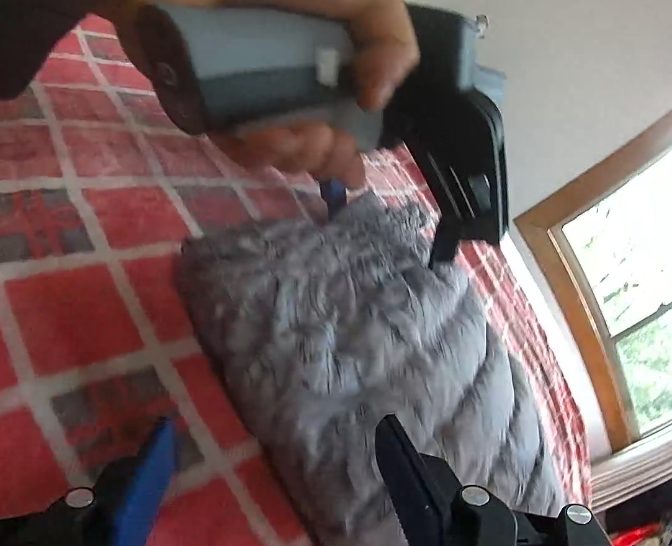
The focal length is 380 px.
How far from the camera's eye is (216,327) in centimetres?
13.6

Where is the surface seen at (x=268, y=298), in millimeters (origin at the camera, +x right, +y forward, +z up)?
(-26, 148, -10)

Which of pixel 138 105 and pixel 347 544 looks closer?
pixel 347 544

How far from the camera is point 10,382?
7.8 cm

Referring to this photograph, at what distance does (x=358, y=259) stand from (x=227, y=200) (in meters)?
0.08

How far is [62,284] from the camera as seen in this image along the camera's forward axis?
0.354 feet

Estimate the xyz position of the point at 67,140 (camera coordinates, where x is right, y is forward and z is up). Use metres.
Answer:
(-0.124, 0.142, 0.069)

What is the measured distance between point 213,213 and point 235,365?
3.46 inches

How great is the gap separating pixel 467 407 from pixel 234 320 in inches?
4.77

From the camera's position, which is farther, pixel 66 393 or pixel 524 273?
pixel 524 273

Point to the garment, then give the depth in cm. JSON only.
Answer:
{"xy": [356, 347], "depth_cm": 15.7}

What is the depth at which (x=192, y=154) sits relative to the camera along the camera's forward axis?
0.20 metres

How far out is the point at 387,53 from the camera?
0.368ft

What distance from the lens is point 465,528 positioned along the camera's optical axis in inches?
2.59

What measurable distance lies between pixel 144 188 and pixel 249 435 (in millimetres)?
122

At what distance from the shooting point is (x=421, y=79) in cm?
15.2

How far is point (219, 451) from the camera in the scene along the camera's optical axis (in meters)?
0.12

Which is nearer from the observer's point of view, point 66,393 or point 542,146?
point 66,393
